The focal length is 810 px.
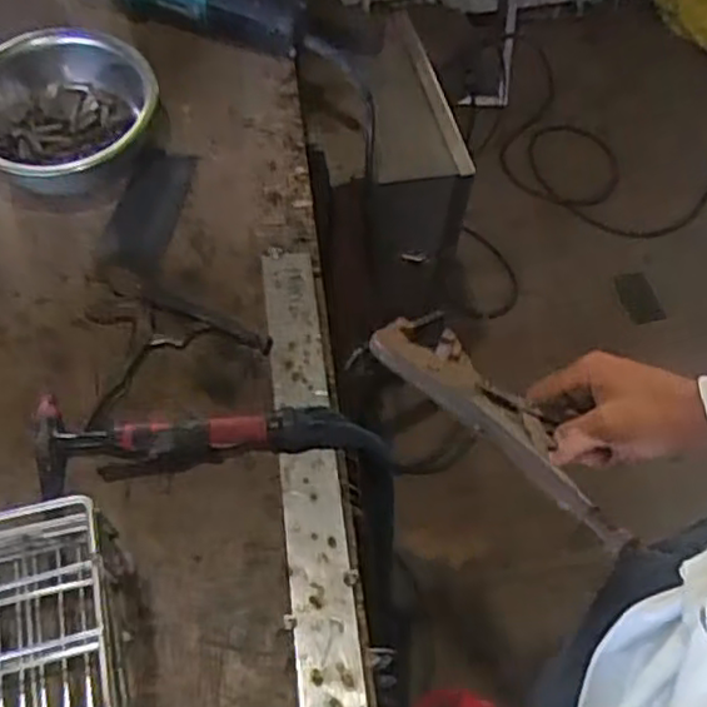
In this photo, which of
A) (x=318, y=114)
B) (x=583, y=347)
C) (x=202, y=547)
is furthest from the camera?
(x=583, y=347)

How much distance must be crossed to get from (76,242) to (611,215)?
1.397 m

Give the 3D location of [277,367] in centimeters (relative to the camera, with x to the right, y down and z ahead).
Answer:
(-6.6, 1.1, 69.7)

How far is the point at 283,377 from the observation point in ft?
2.261

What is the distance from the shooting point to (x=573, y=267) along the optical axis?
1.790 m

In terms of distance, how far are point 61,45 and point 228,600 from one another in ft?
1.899

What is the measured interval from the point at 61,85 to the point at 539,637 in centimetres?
107.8

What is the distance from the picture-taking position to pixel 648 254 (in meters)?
1.816

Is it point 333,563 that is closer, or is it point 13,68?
point 333,563

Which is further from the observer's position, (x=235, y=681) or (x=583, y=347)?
(x=583, y=347)

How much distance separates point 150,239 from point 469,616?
854 mm

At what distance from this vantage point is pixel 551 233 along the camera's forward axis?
181.0 cm

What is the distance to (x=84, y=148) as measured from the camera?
81.7cm

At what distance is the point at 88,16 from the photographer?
93.4cm

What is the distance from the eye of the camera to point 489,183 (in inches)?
72.13

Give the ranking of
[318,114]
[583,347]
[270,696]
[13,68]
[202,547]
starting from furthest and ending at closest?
[583,347], [318,114], [13,68], [202,547], [270,696]

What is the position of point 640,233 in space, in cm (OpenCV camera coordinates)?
(65.0, -27.4, 184.7)

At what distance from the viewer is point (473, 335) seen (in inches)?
68.19

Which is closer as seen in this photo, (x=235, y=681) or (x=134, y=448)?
(x=235, y=681)

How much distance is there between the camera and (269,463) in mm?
659

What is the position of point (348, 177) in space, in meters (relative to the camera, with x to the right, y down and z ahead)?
(-0.007, -0.214, 0.979)

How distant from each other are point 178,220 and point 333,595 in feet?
1.352

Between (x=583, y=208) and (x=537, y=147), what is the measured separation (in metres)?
0.181
